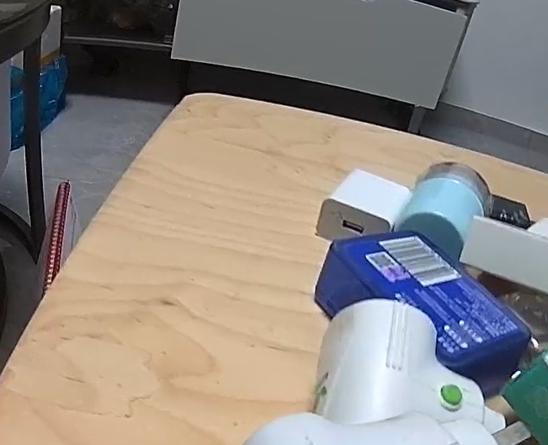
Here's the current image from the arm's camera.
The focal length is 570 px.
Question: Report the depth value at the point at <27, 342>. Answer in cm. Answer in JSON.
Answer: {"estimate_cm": 22.7}

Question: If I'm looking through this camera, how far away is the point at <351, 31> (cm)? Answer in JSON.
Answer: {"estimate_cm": 117.7}

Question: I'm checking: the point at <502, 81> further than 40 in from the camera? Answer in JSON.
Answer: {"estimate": true}

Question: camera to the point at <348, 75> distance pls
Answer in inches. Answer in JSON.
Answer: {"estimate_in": 48.5}

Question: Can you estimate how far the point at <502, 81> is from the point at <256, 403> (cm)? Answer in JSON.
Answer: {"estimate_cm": 169.1}

